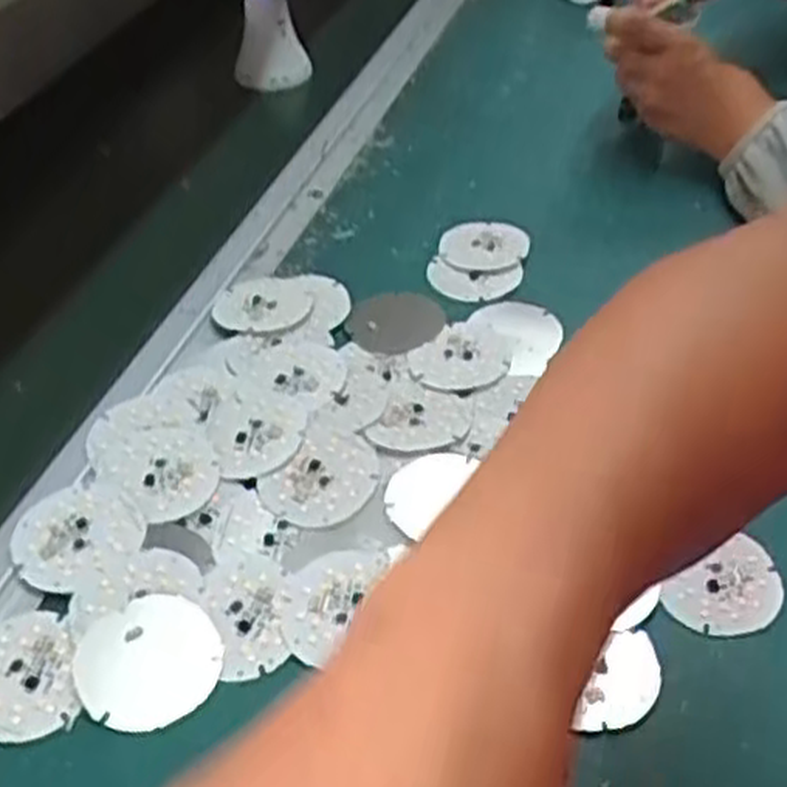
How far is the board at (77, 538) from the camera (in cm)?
47.3
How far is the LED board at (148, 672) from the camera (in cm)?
42.8
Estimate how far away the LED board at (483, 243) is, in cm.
66.8
